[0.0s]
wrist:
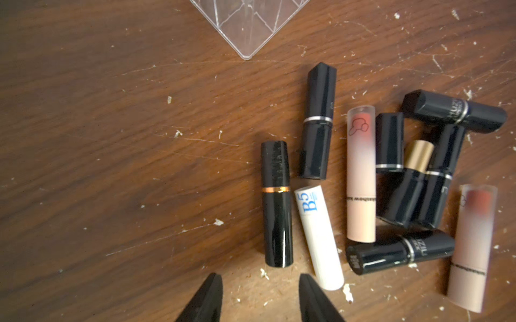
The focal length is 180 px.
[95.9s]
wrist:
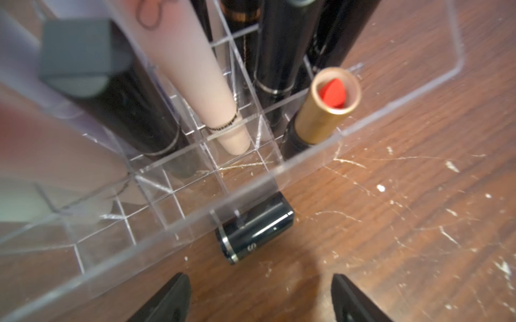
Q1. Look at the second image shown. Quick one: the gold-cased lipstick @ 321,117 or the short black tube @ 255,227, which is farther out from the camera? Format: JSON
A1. {"estimate": "short black tube"}

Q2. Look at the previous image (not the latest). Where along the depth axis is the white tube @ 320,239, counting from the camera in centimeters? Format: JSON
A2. {"estimate_cm": 12.5}

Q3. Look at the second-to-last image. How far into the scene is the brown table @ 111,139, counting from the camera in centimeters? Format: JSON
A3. {"estimate_cm": 12.8}

